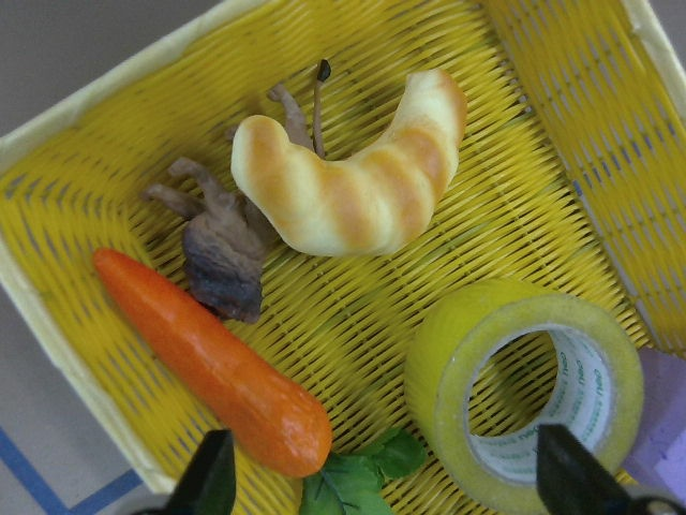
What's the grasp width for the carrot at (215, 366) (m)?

~0.033 metres

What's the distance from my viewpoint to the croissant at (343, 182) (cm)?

~21.8 centimetres

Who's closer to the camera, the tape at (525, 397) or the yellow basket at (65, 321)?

the yellow basket

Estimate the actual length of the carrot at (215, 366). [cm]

~13.6 centimetres

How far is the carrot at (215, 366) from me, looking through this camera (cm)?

~23.2 centimetres

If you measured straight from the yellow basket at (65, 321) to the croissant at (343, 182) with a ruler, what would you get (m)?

~0.126 metres

